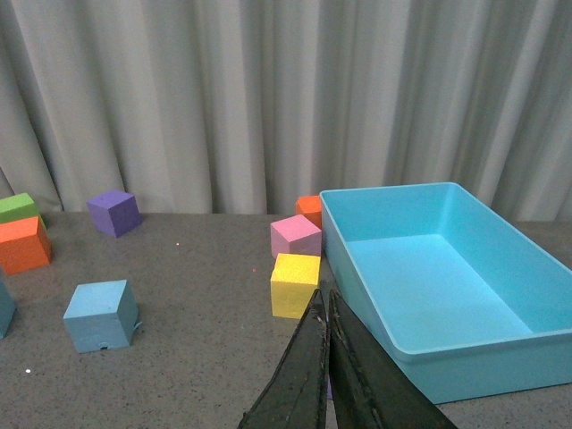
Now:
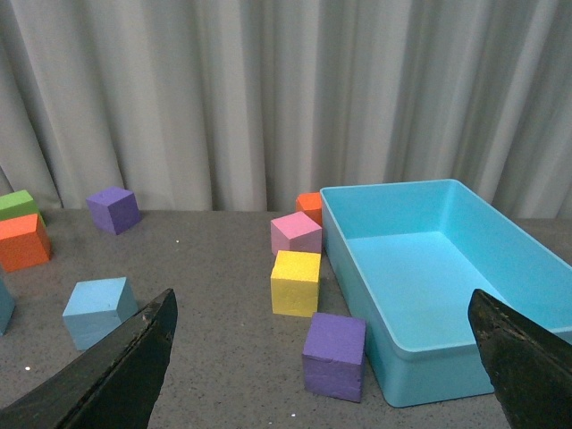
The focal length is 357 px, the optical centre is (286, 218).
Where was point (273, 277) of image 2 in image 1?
[273, 280]
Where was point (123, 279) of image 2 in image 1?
[124, 281]
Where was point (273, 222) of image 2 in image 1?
[272, 224]
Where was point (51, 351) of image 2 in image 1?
[51, 354]
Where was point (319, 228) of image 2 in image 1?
[319, 231]
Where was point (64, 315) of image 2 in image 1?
[65, 317]
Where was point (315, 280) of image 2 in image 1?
[314, 282]
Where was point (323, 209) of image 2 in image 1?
[323, 212]
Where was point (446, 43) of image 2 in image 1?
[445, 47]
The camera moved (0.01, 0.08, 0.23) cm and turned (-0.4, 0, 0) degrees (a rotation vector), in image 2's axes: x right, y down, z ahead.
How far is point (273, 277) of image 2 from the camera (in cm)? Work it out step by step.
In image 1: (273, 280)
Lens distortion: small
Without the rotation = (273, 280) rotated by (0.4, 0, 0) degrees = (273, 277)
Disparity in x = 273 - 273 = 0 px, too small to triangulate
Estimated depth ≈ 44.1 cm
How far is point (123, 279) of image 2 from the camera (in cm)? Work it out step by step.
In image 1: (124, 281)
Lens distortion: small
Without the rotation = (124, 281) rotated by (0.4, 0, 0) degrees = (124, 278)
Disparity in x = 124 - 123 = 1 px, too small to triangulate
Estimated depth ≈ 44.7 cm
